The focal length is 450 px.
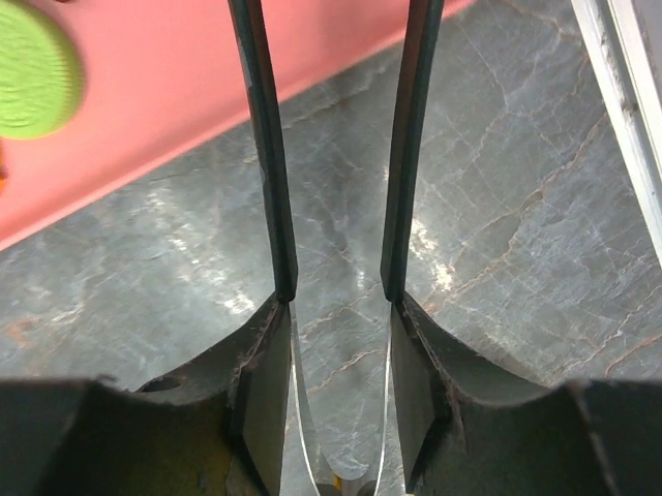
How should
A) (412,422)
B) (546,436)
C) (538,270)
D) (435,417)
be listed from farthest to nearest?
(538,270), (412,422), (435,417), (546,436)

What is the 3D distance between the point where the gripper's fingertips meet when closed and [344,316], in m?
0.055

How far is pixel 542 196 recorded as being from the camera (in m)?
0.181

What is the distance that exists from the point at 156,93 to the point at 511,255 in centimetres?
15.5

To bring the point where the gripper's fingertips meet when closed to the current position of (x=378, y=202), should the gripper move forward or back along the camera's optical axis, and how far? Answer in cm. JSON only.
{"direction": "forward", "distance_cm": 3.2}

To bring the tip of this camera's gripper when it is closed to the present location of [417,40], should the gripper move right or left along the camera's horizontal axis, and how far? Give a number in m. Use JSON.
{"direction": "right", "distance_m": 0.019}

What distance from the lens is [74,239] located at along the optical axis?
0.185 m

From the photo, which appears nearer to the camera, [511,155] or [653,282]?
[511,155]

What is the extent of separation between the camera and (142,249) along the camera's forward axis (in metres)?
0.187

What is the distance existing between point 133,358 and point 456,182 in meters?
0.164

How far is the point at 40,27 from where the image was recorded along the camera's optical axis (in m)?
0.144

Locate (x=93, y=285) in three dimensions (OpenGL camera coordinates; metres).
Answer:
(-0.101, -0.016, -0.193)

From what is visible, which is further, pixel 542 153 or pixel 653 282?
pixel 653 282

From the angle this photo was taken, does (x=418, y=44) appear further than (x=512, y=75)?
No

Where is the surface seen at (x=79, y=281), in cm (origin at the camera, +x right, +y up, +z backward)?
(-10.7, -1.4, -19.3)

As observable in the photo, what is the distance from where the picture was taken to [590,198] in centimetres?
18.2

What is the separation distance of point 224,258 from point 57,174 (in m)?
0.069

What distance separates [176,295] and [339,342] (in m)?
0.076

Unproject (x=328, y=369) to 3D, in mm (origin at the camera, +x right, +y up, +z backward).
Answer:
(-1, -58, -214)

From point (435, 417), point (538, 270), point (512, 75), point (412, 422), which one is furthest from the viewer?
point (538, 270)

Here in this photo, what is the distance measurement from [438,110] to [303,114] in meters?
0.051

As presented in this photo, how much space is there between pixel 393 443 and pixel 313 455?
4.3cm

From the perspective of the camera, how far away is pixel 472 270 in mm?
194

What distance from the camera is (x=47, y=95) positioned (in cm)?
15.2

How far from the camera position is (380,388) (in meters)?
0.219

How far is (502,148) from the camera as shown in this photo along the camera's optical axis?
0.173 metres

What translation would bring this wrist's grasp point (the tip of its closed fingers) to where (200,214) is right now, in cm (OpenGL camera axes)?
(-5.6, 3.1, -3.2)
